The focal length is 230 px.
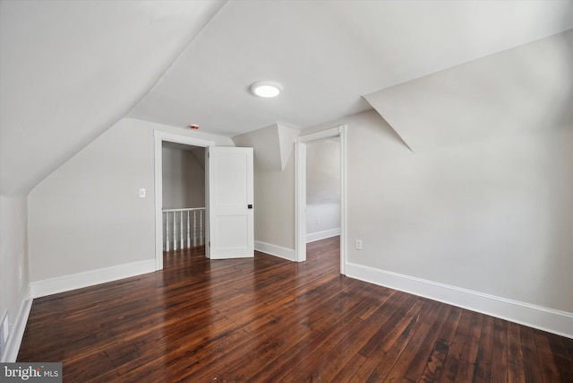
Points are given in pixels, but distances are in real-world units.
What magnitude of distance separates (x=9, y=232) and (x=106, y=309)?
1153 mm

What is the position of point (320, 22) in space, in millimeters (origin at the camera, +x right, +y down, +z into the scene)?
(213, -1041, 1408)

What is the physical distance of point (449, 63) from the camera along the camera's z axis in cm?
186

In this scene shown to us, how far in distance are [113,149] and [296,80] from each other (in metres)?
2.69

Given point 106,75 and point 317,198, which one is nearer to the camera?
point 106,75

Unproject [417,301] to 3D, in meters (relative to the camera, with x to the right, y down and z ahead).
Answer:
(1.43, 1.20, 2.47)

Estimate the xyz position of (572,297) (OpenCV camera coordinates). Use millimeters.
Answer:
(2345, 866, 1866)

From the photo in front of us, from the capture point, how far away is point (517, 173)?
209cm

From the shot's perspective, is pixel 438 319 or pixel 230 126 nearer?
pixel 438 319

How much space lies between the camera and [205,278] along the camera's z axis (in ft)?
10.2

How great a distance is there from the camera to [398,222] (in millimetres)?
2793

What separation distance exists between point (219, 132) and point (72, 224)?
239 centimetres

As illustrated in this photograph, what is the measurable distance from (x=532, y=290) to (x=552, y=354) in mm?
522

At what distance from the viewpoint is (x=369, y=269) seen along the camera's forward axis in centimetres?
302

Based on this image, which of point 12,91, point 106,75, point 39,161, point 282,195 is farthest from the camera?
point 282,195

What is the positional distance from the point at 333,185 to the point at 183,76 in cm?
423

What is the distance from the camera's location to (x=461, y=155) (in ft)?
7.76

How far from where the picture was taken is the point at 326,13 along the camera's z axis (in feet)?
4.38

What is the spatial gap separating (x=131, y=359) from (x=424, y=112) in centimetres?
328

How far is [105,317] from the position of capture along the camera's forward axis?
219 cm

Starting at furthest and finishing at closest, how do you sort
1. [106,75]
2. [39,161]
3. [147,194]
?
[147,194] > [39,161] > [106,75]

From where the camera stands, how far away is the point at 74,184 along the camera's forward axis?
285 centimetres
